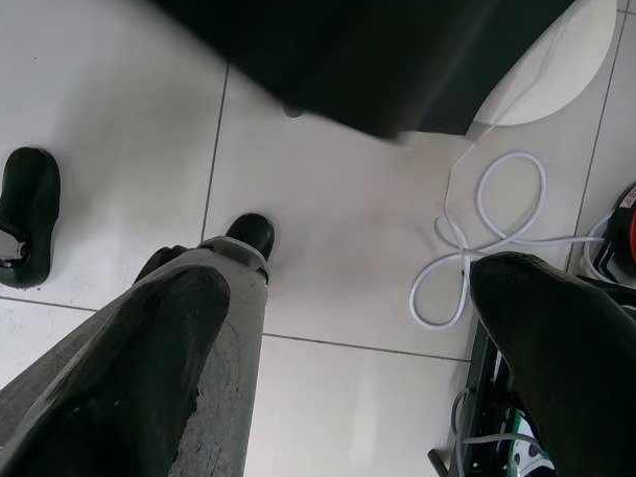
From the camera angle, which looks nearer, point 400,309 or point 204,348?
point 204,348

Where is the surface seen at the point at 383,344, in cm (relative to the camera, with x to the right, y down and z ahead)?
(10.0, 16.3, 64.7)

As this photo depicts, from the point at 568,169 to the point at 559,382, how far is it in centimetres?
69.8

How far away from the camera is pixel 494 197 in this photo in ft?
2.136

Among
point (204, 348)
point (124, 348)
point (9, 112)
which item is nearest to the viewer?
point (124, 348)

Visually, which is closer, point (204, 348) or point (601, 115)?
point (204, 348)

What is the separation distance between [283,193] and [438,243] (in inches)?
9.75

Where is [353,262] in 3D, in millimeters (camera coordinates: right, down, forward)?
(52, 36, 632)

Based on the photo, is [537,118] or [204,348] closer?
[204,348]

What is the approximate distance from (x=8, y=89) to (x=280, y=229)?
0.414 metres

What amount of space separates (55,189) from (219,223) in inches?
8.87

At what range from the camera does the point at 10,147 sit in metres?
0.569

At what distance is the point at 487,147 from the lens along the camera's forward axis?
0.645 m

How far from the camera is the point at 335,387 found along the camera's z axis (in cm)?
65.3

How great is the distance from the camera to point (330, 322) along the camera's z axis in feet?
2.084

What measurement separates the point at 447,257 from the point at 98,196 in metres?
0.515

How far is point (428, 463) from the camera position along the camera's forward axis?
2.190 feet

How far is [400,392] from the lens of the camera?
664 millimetres

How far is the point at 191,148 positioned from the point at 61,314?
0.297m

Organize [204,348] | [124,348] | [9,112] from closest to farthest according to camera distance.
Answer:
[124,348] < [204,348] < [9,112]

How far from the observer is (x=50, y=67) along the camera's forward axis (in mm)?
568

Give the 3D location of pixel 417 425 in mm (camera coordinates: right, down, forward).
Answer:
(156, 295, 666)

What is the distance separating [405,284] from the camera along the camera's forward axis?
2.121 ft
